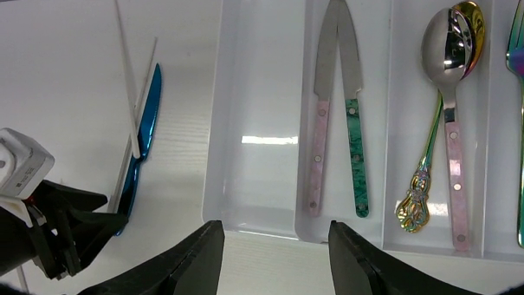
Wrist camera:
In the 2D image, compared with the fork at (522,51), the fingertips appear lower.
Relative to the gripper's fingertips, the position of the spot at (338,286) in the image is lower.
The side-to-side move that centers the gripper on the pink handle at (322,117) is 5 cm right.
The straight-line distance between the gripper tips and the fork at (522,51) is 29 cm.
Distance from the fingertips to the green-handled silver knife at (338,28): 27 cm.
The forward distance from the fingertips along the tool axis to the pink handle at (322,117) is 19 cm.
